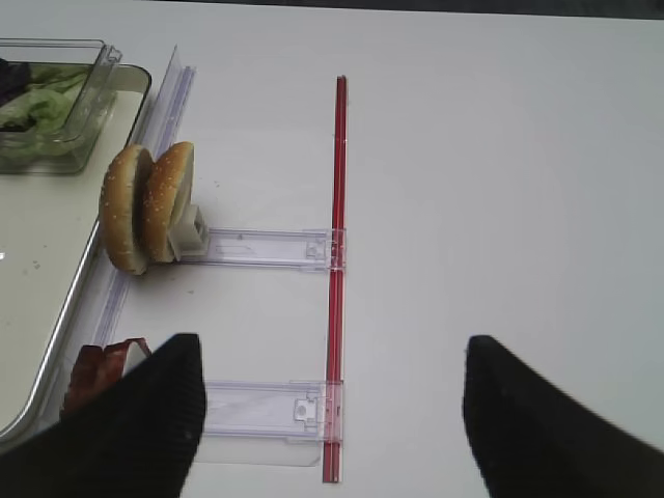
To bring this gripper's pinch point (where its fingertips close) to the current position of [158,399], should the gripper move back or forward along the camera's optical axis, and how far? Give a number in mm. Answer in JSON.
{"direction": "back", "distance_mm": 26}

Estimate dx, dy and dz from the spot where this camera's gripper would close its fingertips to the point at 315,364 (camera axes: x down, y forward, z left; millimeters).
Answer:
(58, 232, 13)

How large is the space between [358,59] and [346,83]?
0.146 feet

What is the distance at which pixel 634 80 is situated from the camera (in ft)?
1.799

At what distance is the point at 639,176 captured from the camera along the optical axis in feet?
1.526

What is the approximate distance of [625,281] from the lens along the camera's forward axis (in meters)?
0.398

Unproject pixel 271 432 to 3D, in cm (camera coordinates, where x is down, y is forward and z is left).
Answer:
(12.7, 32.4, 4.0)

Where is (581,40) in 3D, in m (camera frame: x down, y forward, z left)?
(-0.222, 0.591, -0.285)

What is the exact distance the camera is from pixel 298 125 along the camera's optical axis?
19.53 inches

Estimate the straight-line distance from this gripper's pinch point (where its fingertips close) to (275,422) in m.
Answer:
0.230

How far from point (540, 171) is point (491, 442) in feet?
1.339

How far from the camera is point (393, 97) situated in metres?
0.524

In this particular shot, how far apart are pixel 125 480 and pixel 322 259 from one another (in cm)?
32.4

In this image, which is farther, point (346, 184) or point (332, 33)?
point (332, 33)

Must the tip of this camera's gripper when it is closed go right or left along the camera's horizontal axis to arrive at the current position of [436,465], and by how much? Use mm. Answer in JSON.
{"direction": "right", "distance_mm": 63}

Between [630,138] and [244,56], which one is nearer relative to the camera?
[630,138]

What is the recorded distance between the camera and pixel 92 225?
41.3 centimetres

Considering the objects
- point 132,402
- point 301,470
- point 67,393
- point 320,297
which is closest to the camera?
point 132,402

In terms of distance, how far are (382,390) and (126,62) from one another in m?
0.435

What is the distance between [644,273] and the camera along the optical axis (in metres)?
0.403

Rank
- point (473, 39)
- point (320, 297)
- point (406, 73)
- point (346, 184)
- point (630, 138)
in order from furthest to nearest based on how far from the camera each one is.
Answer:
point (473, 39), point (406, 73), point (630, 138), point (346, 184), point (320, 297)

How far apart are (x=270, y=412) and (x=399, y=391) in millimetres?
87

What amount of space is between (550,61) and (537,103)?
0.077 m

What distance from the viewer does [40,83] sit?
49.0cm

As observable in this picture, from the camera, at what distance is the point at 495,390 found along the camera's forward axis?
0.100m

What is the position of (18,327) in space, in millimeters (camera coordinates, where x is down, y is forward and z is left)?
(66, 360, 223)

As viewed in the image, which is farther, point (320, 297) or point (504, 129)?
point (504, 129)
